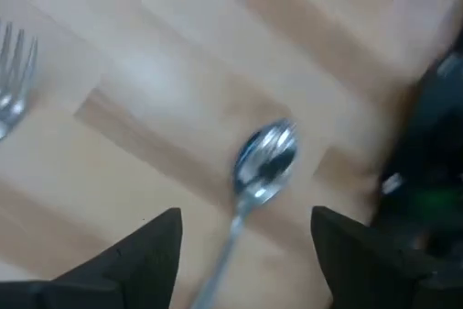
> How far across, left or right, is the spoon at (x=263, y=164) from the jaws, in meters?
right 0.020 meters
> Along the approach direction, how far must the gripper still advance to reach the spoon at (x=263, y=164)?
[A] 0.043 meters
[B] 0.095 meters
B
